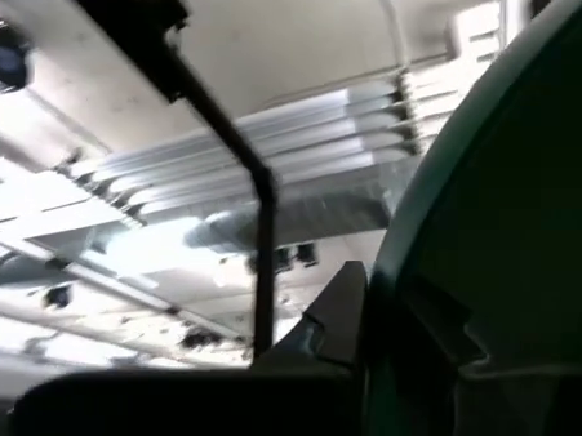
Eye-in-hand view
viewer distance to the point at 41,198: 239.8 centimetres
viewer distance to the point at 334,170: 228.6 centimetres
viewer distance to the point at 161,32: 56.0 centimetres
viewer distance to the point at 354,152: 217.1 centimetres
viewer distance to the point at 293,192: 248.2 centimetres
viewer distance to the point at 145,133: 247.8 centimetres
